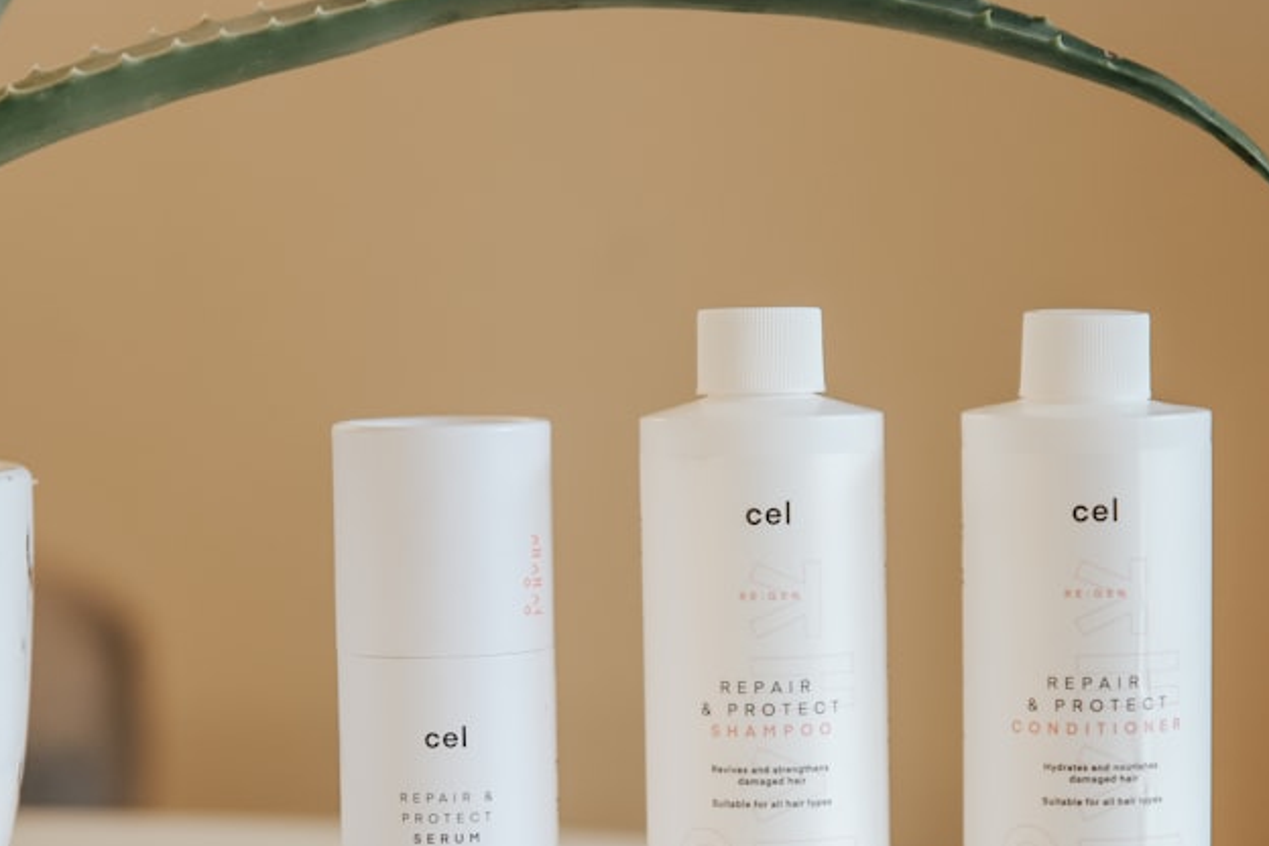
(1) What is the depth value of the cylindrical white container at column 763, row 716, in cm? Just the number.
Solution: 70.0
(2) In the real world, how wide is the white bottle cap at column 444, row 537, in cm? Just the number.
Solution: 4.4
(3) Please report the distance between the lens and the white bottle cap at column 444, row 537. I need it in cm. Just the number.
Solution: 69.6
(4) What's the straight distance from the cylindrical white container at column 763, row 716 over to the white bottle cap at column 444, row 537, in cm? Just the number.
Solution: 7.5
